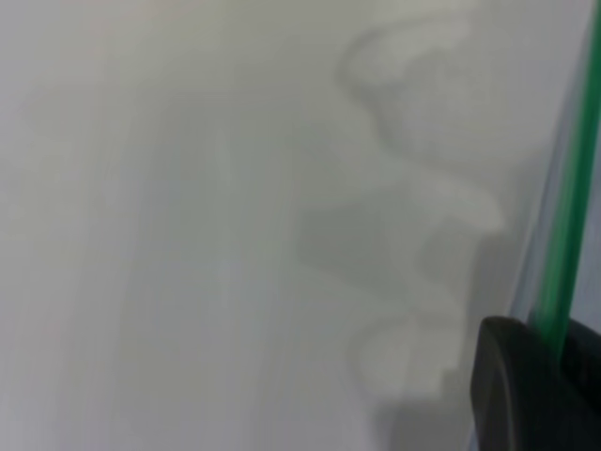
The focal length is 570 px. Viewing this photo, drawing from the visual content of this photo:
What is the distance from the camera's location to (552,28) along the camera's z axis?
10.61 inches

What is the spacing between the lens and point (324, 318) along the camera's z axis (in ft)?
0.830

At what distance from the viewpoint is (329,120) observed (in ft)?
0.912

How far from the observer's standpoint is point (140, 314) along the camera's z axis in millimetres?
274

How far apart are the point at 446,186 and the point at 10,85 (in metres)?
0.251

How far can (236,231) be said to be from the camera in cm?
27.5

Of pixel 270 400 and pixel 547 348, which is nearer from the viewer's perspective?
pixel 547 348

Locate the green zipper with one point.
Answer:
[570, 216]

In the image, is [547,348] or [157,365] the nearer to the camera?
[547,348]

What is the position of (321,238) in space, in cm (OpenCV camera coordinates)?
(0.7, 0.3, 26.4)

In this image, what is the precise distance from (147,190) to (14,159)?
8.4 cm

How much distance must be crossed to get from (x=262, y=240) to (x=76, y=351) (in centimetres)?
10.3

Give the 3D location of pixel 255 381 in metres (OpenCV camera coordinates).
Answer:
(-0.022, 0.065, 0.252)

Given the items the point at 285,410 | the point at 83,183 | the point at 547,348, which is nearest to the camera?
the point at 547,348

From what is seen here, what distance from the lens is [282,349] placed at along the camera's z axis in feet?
0.831

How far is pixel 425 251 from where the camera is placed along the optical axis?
0.252 meters

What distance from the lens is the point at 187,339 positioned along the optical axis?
10.44 inches

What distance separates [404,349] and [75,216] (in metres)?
0.179
